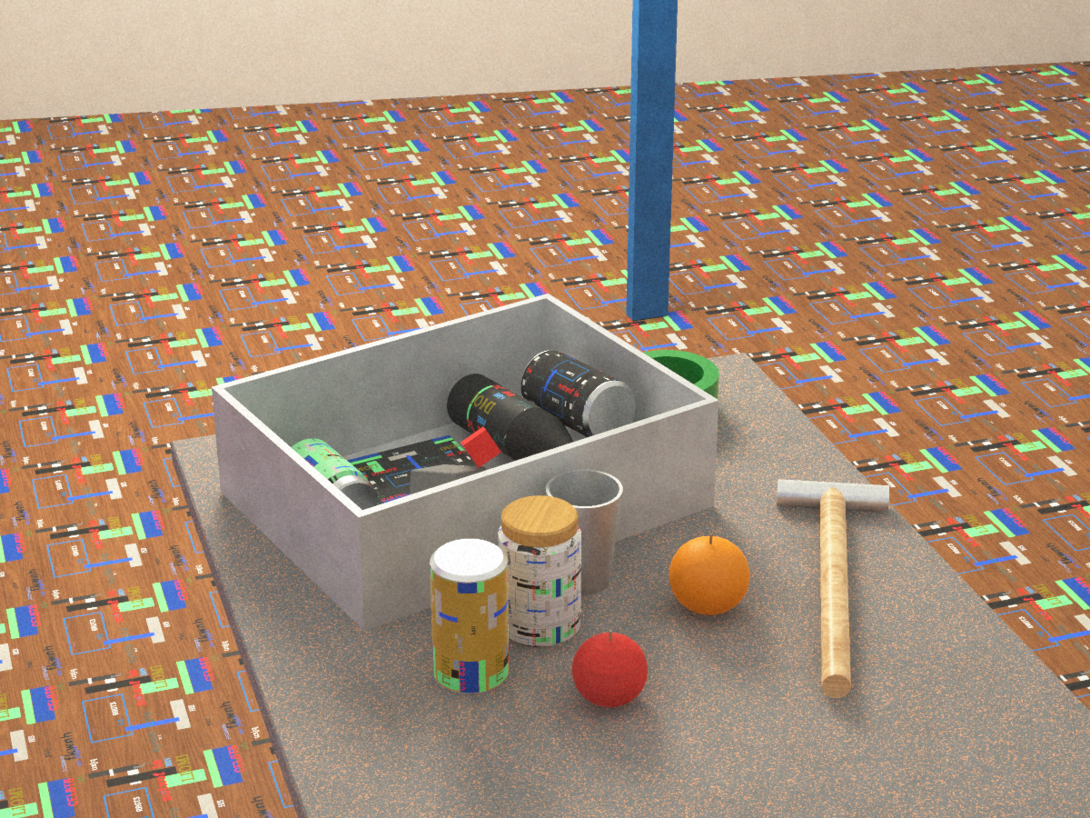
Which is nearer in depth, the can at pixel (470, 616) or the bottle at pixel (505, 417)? can
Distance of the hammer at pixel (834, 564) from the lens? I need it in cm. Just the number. 187
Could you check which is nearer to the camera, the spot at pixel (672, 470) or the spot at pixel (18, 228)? spot at pixel (672, 470)
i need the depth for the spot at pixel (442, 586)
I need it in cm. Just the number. 169
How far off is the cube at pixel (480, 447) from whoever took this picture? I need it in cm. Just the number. 197
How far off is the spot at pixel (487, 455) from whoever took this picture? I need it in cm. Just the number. 198
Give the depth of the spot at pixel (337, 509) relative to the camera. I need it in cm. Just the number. 180
